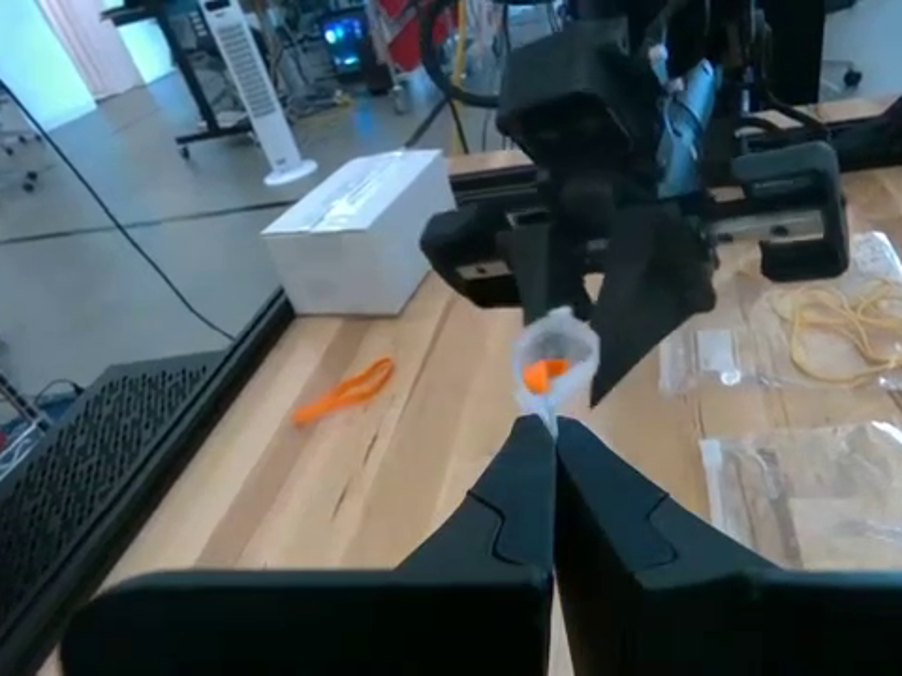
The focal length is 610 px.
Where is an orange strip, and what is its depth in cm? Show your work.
Pixel: (356, 391)
Edge pixels: (299, 424), (393, 368)
Span in the image = sqrt((393 - 299)^2 + (424 - 368)^2) = 109 px
Actual span: about 7.3 cm
Distance from the camera = focal length * actual span / span in the image = 610 * 7.3 / 109 = 40.9 cm
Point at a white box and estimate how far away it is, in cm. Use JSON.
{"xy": [352, 265], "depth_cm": 48.1}
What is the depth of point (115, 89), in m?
4.520
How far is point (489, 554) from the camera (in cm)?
6.0
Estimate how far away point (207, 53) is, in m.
3.510
